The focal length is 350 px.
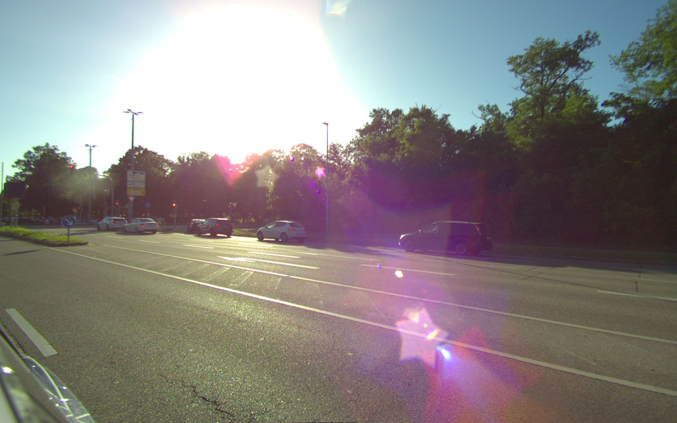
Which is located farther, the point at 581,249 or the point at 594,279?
the point at 581,249

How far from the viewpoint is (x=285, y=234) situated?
24.0 metres

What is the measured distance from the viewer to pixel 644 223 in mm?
18471

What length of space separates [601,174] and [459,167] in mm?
12874

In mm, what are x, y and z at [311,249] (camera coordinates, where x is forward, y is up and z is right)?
(16738, -1822, -1057)

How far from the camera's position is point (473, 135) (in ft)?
94.1

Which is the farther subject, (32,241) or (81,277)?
(32,241)

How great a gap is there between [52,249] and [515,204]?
25241 millimetres

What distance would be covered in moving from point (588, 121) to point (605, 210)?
7328 mm

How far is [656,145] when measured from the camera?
1984 cm

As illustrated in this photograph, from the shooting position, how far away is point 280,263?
10792 mm

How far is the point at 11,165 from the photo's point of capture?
77.9m

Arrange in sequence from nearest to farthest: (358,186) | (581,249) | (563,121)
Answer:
1. (581,249)
2. (563,121)
3. (358,186)

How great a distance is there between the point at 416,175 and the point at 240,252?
2536cm

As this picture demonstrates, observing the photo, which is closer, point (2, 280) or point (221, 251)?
point (2, 280)

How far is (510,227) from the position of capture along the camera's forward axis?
22.6 meters

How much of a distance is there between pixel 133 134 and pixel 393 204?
34376 millimetres

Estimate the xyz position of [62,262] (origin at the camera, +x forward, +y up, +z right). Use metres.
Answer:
(11.35, -1.62, -8.74)

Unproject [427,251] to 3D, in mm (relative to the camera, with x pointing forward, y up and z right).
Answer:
(17039, -1955, 4580)

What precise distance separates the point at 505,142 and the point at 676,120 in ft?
35.1

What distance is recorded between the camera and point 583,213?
19948mm

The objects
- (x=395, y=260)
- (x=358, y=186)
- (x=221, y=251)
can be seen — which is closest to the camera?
(x=395, y=260)

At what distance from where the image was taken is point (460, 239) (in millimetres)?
15734
